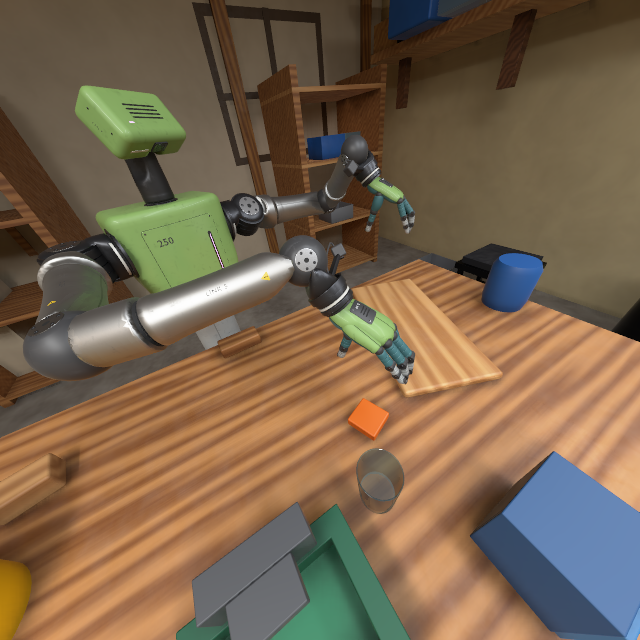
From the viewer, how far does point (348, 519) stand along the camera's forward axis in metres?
0.413

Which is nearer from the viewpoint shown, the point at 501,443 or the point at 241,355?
the point at 501,443

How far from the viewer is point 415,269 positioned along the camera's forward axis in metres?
1.089

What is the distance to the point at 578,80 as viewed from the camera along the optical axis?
1.639m

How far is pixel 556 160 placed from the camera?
1.876m

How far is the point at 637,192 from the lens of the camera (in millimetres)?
1613

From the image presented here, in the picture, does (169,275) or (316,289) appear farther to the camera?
(169,275)

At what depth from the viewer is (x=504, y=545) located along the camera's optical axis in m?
0.314

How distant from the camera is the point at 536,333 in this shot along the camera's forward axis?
27.79 inches

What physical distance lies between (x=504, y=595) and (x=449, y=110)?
339.0 centimetres

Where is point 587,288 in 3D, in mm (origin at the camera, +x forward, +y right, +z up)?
(2013, 2299, 271)

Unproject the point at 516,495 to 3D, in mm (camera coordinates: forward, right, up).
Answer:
(307, 257, -230)

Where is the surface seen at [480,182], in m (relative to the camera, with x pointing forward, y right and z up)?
(2.379, 1.630, 1.396)

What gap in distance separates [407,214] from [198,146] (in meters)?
2.571

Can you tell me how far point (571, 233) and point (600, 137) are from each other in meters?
0.656

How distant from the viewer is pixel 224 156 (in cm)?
243.6

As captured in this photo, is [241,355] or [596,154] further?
[596,154]

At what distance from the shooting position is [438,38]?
1.770 meters

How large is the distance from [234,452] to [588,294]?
9.737ft

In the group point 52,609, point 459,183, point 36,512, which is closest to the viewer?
point 52,609

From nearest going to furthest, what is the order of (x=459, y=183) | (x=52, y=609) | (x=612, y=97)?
1. (x=52, y=609)
2. (x=612, y=97)
3. (x=459, y=183)

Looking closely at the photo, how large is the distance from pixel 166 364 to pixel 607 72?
3.825 metres

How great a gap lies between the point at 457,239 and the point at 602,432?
2831 mm
